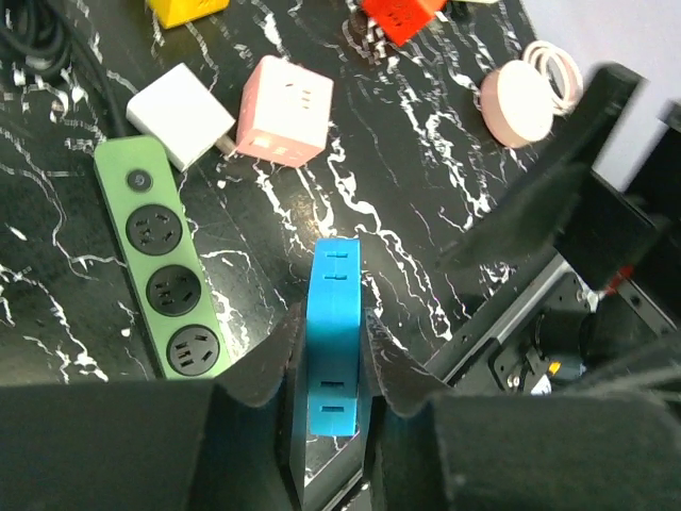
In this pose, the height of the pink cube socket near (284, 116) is 60 mm.
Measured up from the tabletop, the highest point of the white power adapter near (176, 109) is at 31 mm.
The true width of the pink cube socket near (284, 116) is 73 mm.
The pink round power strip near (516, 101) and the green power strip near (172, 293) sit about 443 mm from each other.
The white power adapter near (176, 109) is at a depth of 301 mm.
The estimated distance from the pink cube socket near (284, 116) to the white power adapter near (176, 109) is 79 mm.
